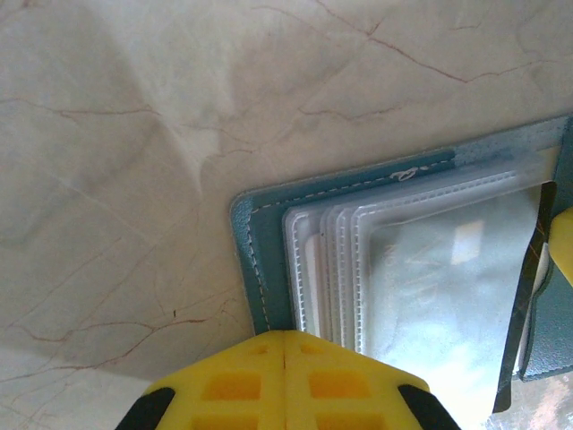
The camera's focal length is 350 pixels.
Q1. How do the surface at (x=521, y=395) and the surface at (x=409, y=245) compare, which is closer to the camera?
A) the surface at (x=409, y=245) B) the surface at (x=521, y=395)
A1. A

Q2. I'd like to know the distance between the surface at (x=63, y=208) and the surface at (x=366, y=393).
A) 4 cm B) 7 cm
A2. B

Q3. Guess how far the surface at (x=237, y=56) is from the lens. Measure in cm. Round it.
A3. 7 cm.

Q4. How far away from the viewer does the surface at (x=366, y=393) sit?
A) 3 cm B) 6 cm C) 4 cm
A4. B

